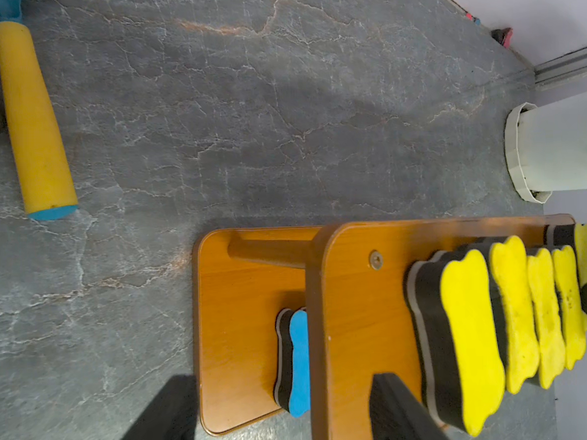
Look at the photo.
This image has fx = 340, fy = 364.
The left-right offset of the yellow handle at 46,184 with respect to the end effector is 5 in to the left.
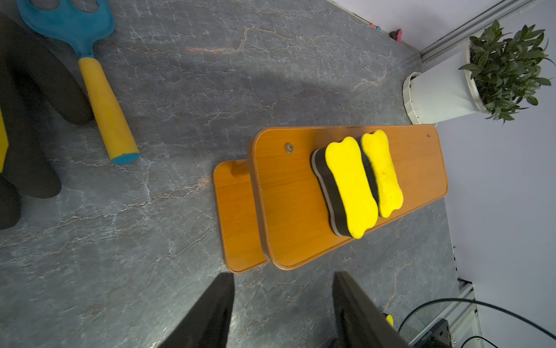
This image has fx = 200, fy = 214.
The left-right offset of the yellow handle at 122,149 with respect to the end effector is 6 in to the left.
